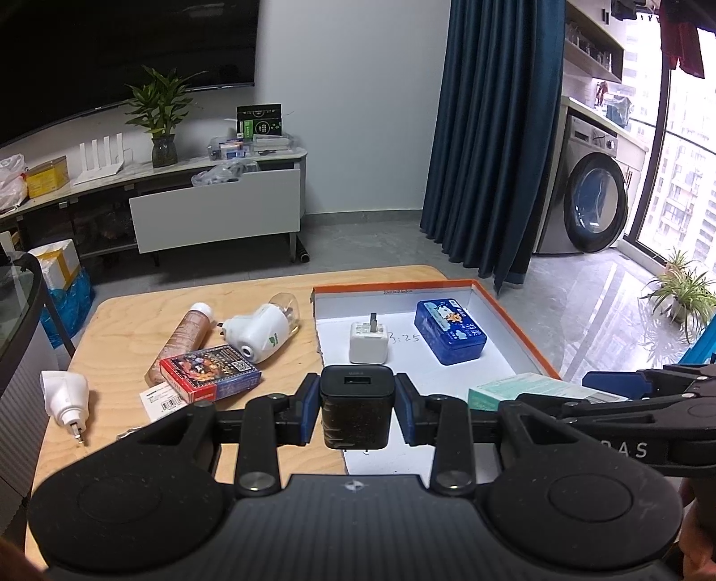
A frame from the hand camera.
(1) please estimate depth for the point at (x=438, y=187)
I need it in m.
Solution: It's 1.577 metres away.
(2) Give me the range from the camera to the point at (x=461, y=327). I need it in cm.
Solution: Approximately 39.1 centimetres.
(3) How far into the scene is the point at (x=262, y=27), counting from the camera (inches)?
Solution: That's 41.0 inches.
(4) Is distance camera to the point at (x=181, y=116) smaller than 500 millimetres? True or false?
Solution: False
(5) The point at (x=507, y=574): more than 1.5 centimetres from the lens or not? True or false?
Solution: True
